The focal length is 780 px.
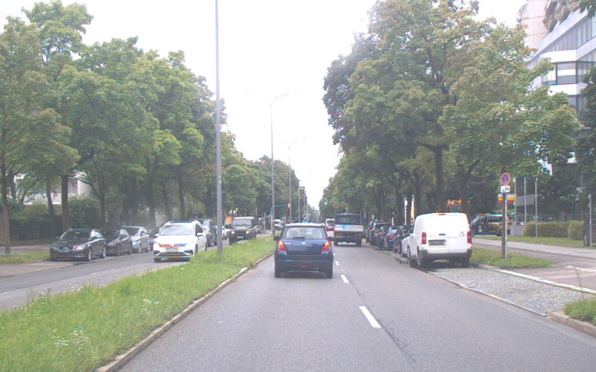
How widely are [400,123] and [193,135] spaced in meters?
22.2

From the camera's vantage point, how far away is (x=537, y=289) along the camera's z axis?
60.9 ft

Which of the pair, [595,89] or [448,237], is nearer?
[448,237]

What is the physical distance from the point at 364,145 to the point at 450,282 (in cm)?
2291

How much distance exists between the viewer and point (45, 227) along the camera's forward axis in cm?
5832

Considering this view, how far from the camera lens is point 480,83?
90.0 ft

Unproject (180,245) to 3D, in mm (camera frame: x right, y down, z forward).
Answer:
(-4984, 2396, 33165)

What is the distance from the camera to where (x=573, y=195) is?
66.6 meters

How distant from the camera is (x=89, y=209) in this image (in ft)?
237

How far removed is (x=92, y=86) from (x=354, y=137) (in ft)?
49.8

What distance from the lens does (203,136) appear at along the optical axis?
62.9 meters

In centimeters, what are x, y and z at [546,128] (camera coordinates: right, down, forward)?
(846, -186, 2678)

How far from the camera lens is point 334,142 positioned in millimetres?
44592

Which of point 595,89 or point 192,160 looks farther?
point 192,160

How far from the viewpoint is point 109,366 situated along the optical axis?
7.68 meters

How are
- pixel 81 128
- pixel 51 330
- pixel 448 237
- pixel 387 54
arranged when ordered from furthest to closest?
1. pixel 81 128
2. pixel 387 54
3. pixel 448 237
4. pixel 51 330

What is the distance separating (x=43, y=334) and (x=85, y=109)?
33266mm

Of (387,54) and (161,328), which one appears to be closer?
(161,328)

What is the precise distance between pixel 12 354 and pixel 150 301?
511cm

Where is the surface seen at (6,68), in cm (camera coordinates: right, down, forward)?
(-1201, -461, 3251)

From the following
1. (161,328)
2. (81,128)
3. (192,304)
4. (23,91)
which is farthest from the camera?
(81,128)

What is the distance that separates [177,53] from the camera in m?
59.0

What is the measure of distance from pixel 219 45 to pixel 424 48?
1243 cm
